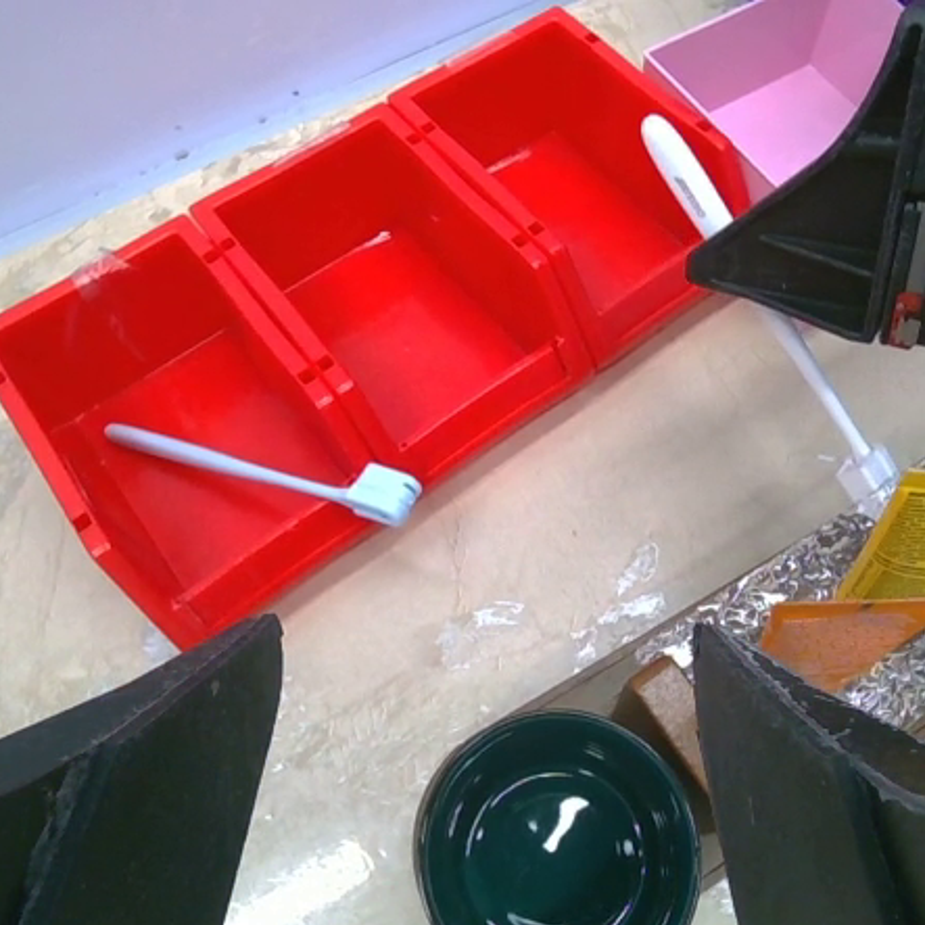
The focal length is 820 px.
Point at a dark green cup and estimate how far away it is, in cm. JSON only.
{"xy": [554, 834], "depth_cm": 31.5}
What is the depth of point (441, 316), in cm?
46.5
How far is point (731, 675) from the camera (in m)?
0.120
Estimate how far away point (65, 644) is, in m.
0.397
